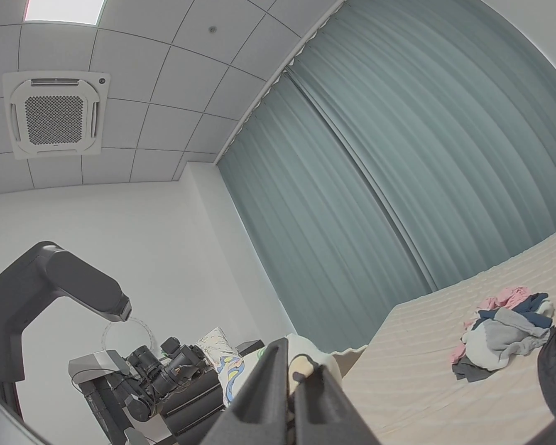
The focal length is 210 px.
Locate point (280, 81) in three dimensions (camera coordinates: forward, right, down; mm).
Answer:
(2129, 24, -1550)

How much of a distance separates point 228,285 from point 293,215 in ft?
3.575

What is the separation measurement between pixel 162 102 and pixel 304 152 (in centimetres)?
150.9

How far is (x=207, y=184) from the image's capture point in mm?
2774

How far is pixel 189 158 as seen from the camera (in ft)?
8.981

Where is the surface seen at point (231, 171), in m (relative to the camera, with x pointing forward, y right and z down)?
(2.858, -0.637, -0.687)

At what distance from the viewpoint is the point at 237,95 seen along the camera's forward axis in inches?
85.73

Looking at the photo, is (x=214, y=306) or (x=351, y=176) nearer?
(x=351, y=176)

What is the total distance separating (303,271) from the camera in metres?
2.229

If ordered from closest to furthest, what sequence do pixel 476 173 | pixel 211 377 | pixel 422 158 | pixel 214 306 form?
pixel 476 173
pixel 422 158
pixel 211 377
pixel 214 306

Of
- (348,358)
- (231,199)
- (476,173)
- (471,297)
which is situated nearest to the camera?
(471,297)

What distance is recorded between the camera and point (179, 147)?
2462 mm

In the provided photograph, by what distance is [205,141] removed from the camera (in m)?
2.612

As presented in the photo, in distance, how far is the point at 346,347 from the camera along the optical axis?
6.445 ft

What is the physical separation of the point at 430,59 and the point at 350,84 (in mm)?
694

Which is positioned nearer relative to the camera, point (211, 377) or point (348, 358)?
point (211, 377)

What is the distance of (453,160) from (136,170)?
324.8 centimetres

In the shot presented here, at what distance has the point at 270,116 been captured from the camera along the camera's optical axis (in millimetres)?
2285

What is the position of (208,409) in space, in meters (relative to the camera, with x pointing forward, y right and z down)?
(1.425, -0.611, 1.586)

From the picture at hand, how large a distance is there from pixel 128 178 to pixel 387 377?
3197mm

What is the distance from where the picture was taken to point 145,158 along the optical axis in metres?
2.328

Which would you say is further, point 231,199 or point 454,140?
point 231,199

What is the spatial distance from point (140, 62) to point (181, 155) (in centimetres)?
133.7
